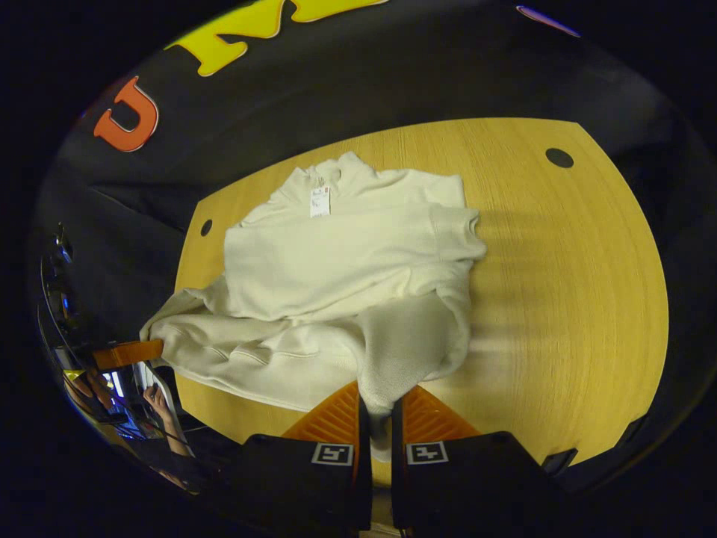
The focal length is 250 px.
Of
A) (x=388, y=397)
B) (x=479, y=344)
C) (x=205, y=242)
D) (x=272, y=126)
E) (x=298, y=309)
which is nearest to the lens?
(x=388, y=397)

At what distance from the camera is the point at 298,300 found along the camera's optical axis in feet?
1.179

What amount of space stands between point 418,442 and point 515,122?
562 millimetres

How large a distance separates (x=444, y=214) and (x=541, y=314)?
7.93 inches

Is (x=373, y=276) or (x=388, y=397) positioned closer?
(x=388, y=397)

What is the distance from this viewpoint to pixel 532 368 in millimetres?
214

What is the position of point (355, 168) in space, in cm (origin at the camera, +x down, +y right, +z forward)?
(-20.4, -1.0, 39.6)

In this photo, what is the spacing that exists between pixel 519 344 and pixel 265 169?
2.236ft

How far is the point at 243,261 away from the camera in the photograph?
438 millimetres

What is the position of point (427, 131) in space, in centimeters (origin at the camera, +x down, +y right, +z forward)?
(-31.1, 12.8, 38.6)

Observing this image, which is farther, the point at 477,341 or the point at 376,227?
the point at 376,227

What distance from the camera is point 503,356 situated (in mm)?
237

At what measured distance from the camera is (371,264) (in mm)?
332

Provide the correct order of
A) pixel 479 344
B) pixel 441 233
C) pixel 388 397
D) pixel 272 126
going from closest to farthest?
pixel 388 397 < pixel 479 344 < pixel 441 233 < pixel 272 126

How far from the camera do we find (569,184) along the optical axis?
251 mm

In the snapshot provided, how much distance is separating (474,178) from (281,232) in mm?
354

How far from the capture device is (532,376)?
0.211m

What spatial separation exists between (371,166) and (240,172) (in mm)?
404

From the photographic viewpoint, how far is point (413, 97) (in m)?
0.329

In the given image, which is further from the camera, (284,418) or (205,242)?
(205,242)

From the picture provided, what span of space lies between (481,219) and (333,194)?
0.252 m

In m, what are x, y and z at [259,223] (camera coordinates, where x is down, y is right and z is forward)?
(-0.110, -0.211, 0.470)

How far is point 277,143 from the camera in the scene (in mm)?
465
